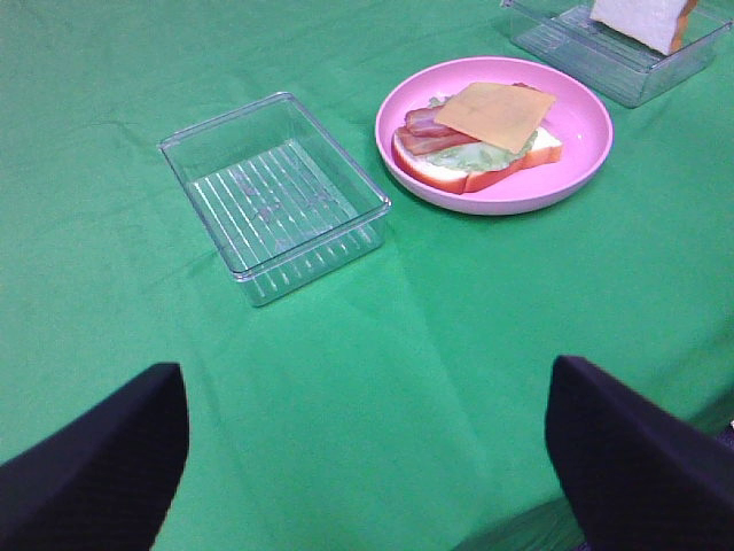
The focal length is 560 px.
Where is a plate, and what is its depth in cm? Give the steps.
Location: (577, 119)
Edges: (375, 135), (613, 135)
Apparent size = 613 − 375 = 238 px
True size ≈ 20.8 cm
Depth = focal length × true size ÷ apparent size = 560 × 20.8 ÷ 238 = 48.9 cm
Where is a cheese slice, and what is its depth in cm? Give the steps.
Location: (500, 115)
Edges: (456, 95), (538, 126)
Apparent size = √((538 − 456)² + (126 − 95)²) = 88 px
True size ≈ 8.3 cm
Depth = focal length × true size ÷ apparent size = 560 × 8.3 ÷ 88 = 52.8 cm
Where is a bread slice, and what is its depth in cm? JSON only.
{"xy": [546, 149], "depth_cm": 50.4}
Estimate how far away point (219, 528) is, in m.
0.336
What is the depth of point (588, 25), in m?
0.664
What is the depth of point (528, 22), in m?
0.625
